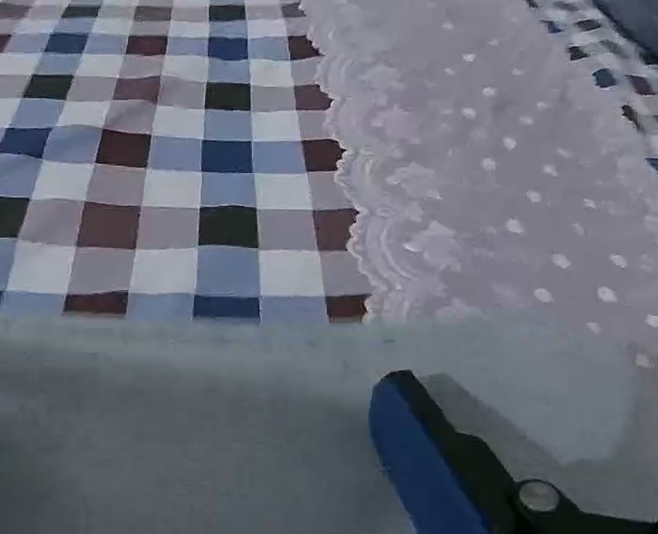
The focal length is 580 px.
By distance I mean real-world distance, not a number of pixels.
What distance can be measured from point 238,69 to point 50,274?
0.579ft

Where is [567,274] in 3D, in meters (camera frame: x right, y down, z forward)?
(0.114, 0.005, 0.258)

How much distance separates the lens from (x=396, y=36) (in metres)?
0.385

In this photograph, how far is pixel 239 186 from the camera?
254mm

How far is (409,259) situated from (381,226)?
0.021 metres

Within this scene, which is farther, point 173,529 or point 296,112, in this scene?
point 296,112

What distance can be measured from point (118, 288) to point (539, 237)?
196 mm

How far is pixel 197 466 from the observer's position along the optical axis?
0.124 metres

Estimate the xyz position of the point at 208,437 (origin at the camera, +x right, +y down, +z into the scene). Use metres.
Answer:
(-0.027, 0.040, 0.129)

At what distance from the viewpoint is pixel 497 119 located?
338mm

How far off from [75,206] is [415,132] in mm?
182

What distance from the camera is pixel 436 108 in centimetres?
33.0

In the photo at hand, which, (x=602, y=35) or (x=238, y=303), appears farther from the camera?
(x=602, y=35)

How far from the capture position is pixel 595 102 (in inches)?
15.32

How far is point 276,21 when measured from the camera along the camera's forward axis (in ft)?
1.213

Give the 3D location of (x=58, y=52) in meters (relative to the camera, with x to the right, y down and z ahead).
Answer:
(-0.158, -0.130, 0.302)

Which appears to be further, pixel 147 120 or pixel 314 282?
pixel 147 120

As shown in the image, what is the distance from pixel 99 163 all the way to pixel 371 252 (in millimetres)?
128

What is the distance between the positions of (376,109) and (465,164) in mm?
59

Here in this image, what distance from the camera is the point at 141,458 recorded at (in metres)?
0.122

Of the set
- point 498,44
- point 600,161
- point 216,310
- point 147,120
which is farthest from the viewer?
point 498,44

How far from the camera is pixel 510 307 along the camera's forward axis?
0.777ft

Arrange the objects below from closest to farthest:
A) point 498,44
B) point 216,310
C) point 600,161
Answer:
point 216,310 → point 600,161 → point 498,44
